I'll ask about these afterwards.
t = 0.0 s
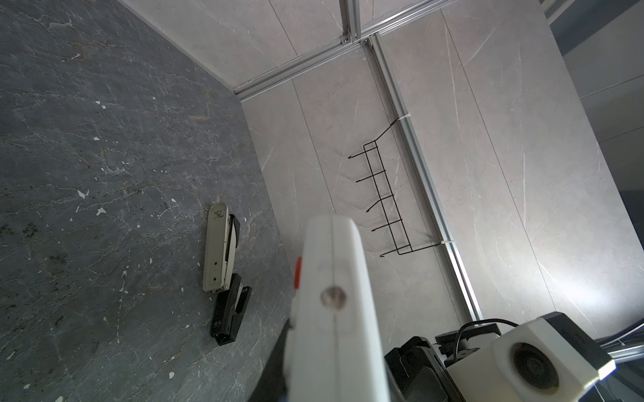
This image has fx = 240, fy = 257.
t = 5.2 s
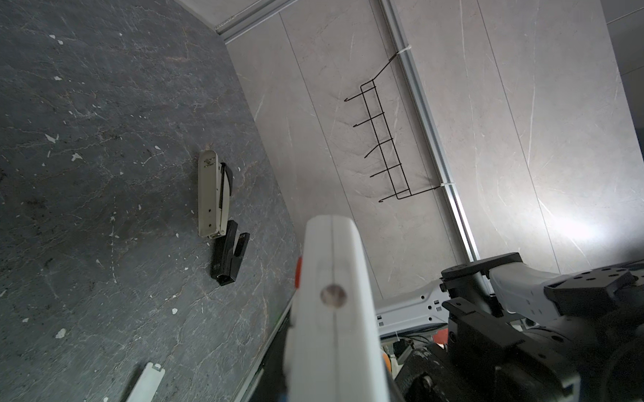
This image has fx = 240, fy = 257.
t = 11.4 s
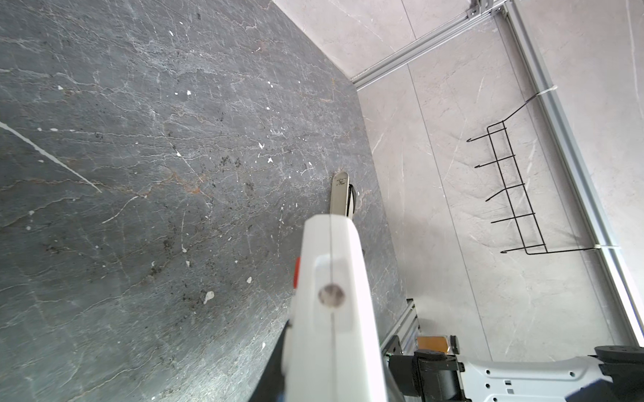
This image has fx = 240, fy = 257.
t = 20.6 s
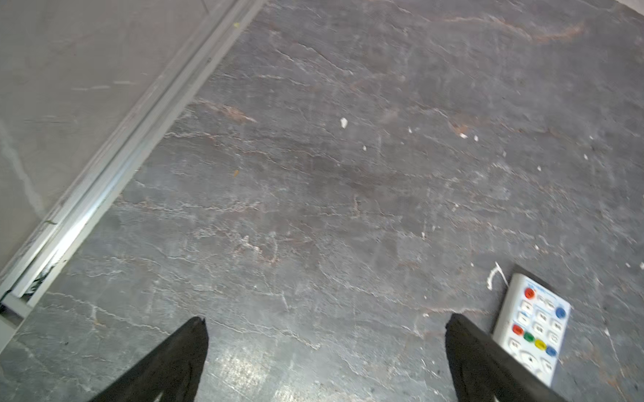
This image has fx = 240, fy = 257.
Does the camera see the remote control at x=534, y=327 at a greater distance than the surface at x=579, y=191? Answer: Nope.
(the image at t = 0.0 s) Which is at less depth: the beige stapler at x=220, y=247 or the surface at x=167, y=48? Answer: the beige stapler at x=220, y=247
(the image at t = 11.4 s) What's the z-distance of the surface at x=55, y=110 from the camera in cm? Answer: Estimated at 18.8cm.
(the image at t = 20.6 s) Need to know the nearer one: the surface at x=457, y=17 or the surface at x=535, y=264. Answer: The surface at x=535, y=264, it seems.
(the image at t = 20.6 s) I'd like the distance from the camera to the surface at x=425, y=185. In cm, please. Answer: The depth is 24.9cm.
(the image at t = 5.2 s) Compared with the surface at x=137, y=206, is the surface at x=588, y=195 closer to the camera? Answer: Nope.
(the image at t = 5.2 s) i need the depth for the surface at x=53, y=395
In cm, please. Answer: I'd say 21.0cm.
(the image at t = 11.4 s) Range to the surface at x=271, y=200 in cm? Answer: About 36.1cm.
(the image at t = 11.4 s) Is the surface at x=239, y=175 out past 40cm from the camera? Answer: Nope.
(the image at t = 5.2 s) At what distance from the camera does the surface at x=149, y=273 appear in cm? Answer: About 31.0cm from the camera.
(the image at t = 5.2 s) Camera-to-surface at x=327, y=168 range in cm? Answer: Its depth is about 78.5cm.
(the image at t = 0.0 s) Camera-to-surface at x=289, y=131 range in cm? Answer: Maybe 83.1cm.
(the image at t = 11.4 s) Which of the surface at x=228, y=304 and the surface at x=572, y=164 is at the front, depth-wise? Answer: The surface at x=228, y=304 is in front.
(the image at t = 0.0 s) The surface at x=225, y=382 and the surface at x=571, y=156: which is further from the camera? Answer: The surface at x=571, y=156 is the farther one.
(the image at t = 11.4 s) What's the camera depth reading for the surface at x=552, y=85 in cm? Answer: 59.7cm or so.
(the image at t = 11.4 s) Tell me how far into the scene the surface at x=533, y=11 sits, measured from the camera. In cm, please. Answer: The surface at x=533, y=11 sits about 63.4cm away.
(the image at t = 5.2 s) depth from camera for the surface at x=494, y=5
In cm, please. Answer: 61.5cm from the camera.
